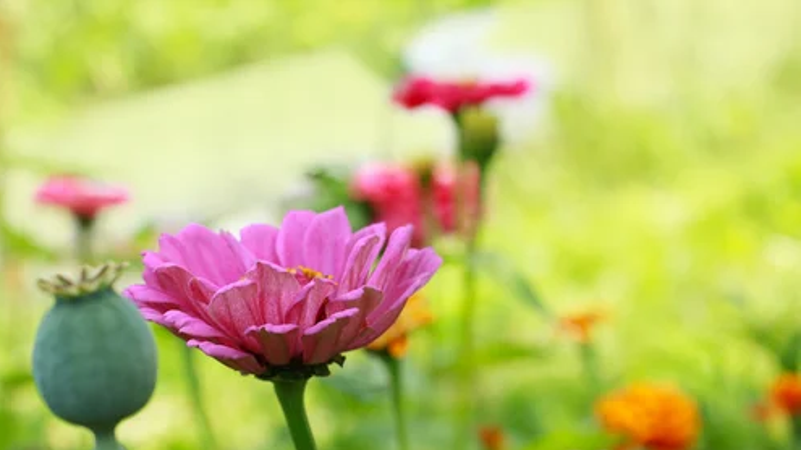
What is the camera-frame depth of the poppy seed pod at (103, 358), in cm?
81.6
